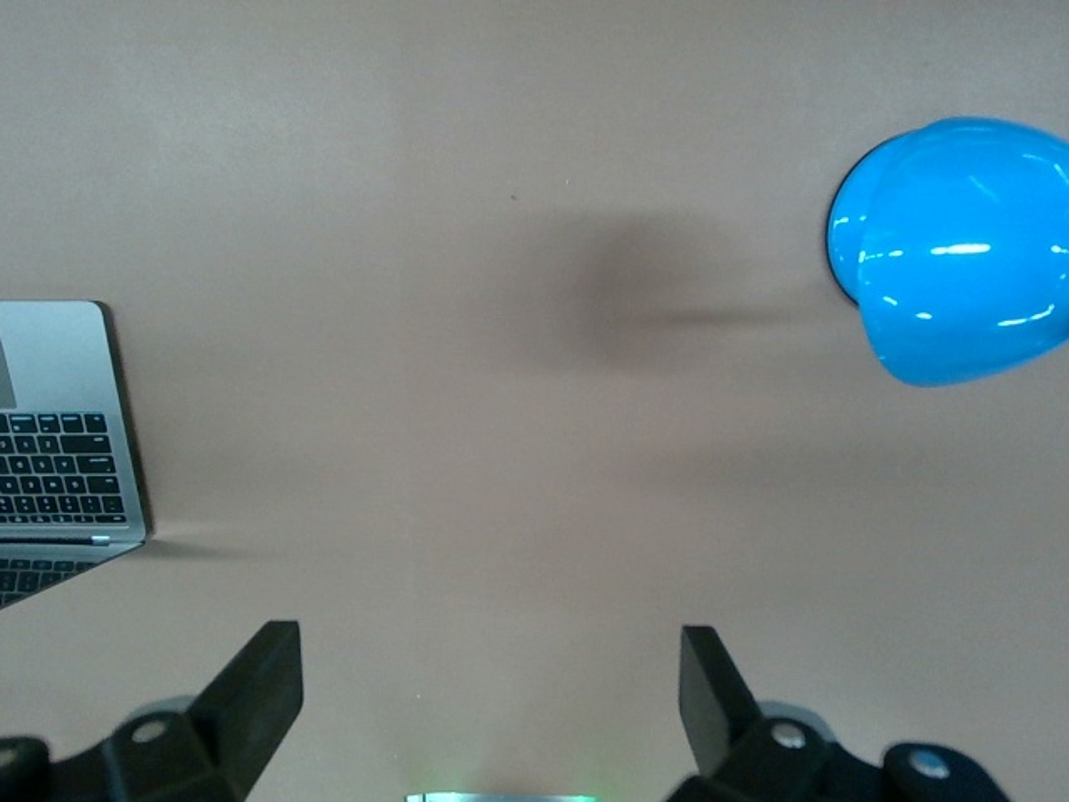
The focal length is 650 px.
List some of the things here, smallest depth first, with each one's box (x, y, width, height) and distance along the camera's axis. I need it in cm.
1. blue desk lamp: [827, 119, 242, 267]; 26.0 cm
2. silver laptop: [0, 301, 150, 307]; 55.2 cm

